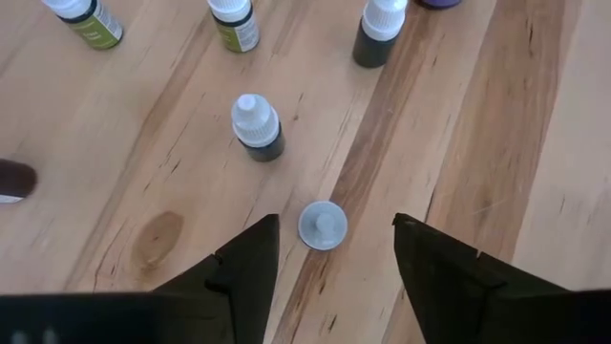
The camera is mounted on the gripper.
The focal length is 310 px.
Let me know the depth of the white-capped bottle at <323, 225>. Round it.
10 centimeters.
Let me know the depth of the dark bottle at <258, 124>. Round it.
11 centimeters.
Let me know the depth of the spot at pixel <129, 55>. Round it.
16 centimeters.
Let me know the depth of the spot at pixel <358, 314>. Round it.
14 centimeters.
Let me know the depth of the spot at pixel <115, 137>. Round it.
15 centimeters.
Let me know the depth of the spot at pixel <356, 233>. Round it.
14 centimeters.
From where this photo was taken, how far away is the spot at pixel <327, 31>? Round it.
16 centimeters.
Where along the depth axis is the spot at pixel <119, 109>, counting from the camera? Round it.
15 centimeters.
